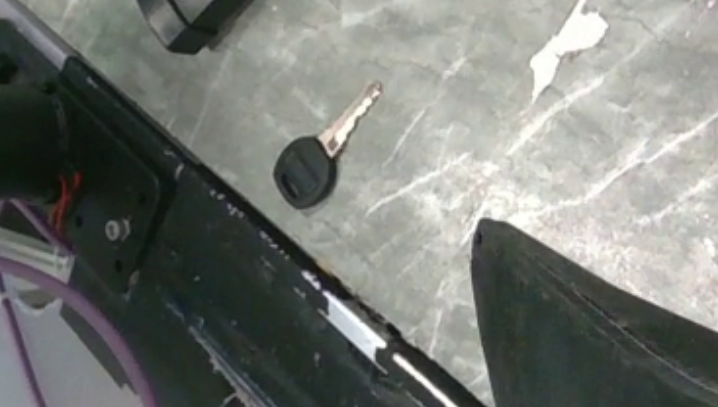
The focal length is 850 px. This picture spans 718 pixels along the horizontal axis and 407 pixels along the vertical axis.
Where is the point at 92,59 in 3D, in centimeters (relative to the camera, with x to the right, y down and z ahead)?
(-14.5, -7.8, 44.3)

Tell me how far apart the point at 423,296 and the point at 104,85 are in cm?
22.0

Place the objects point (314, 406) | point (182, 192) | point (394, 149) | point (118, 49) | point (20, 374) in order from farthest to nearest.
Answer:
point (20, 374)
point (118, 49)
point (182, 192)
point (314, 406)
point (394, 149)

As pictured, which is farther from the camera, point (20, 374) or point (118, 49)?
point (20, 374)

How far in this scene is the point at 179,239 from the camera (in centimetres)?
40.4

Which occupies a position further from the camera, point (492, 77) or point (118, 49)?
point (118, 49)

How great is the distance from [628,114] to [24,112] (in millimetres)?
293

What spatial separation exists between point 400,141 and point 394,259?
4.5 centimetres

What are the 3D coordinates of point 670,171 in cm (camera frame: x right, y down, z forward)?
(9.1, -1.0, 26.6)

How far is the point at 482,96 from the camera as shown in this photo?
0.302 m

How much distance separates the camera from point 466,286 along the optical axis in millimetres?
311

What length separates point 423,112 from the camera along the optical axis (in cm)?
31.7

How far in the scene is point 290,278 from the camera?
0.361m

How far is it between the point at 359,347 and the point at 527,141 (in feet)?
0.353

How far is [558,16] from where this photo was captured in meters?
0.283

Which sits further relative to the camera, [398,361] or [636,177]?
[398,361]

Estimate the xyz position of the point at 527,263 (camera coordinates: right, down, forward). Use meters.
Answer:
(0.023, 0.008, 0.124)

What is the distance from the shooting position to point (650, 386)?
8.7 centimetres

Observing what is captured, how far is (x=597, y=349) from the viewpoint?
9.9 centimetres

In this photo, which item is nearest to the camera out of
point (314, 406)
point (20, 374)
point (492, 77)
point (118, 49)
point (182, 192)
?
point (492, 77)

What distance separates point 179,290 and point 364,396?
113mm

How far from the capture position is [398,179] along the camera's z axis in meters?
0.326

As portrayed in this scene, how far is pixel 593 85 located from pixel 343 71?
102 millimetres
